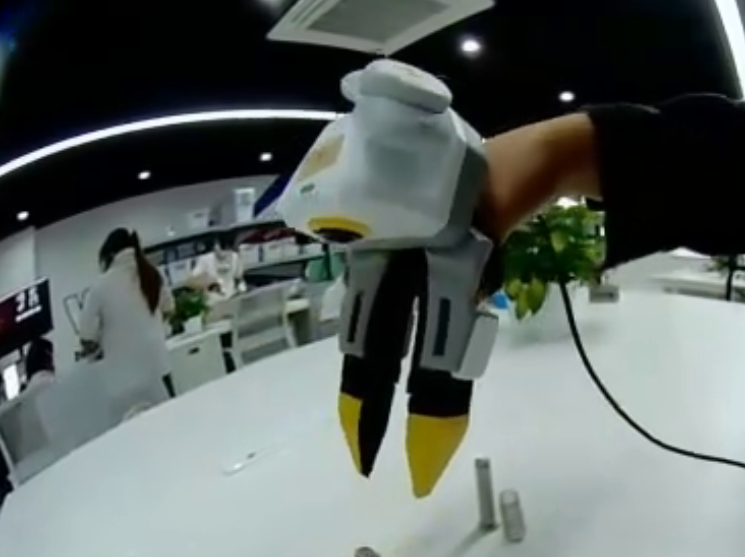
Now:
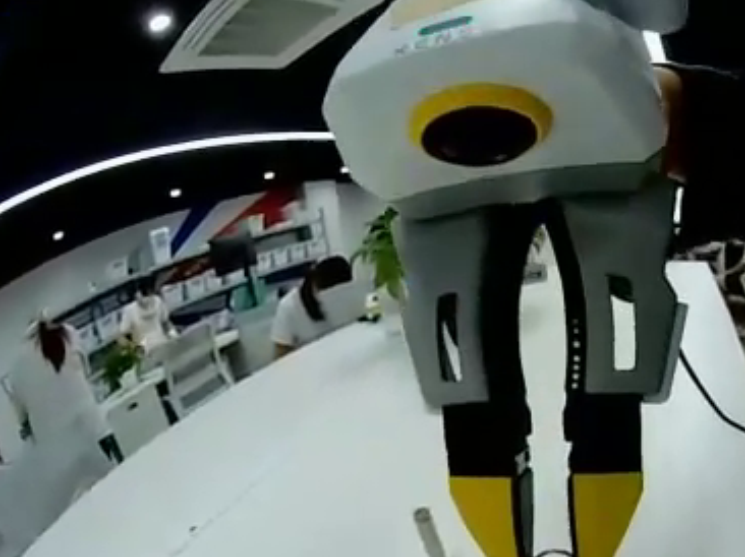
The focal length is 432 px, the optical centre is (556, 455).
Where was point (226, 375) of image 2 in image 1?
[290, 339]
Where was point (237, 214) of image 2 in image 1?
hidden
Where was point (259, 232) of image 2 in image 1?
hidden
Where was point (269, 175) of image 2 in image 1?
hidden
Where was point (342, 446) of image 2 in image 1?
hidden
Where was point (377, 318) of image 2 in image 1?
hidden
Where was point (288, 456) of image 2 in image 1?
hidden
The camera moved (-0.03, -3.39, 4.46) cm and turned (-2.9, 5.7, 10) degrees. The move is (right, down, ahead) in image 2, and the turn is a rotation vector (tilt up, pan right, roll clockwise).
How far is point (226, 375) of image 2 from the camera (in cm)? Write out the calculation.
Match in image 1: (290, 339)
Lens distortion: too large to triangulate
Depth by eye ≈ 230.3 cm
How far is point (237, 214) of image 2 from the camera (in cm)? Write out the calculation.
Match in image 1: hidden, so can't triangulate
Depth by eye ≈ 378.5 cm
